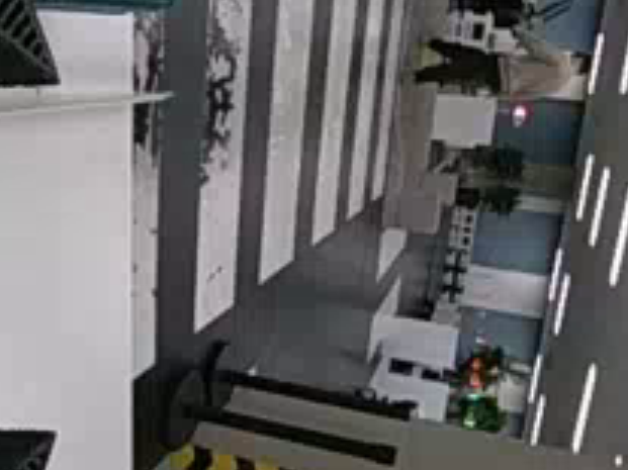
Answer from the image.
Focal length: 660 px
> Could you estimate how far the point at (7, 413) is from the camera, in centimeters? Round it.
53 centimeters, roughly.
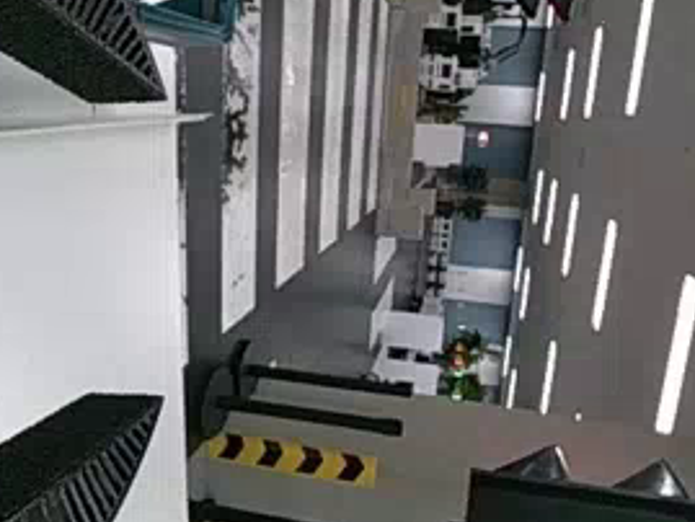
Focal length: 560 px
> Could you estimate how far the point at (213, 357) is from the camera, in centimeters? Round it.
263 centimeters, roughly.
